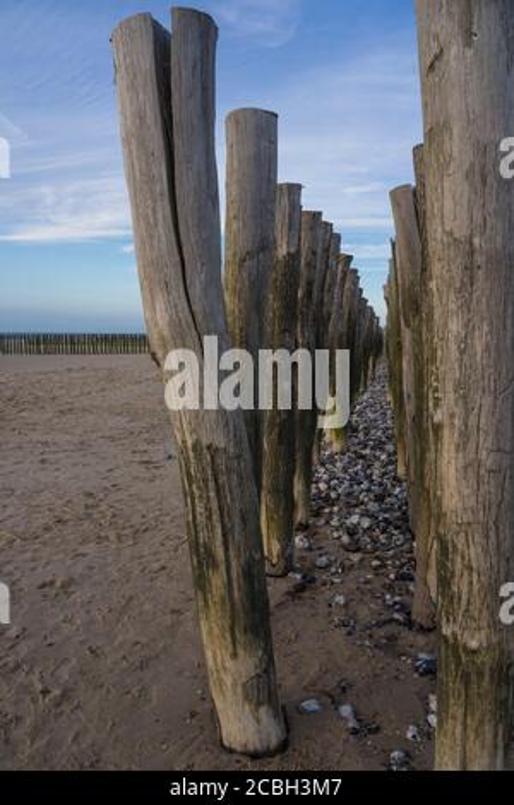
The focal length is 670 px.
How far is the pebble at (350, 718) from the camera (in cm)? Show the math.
Edges: (343, 704), (355, 733)
Physical size ≈ 12.3 cm
Apparent size = √((355 − 343)² + (733 − 704)²) = 31 px
Depth = focal length × physical size / apparent size = 670 × 12.3 / 31 = 265.8 cm
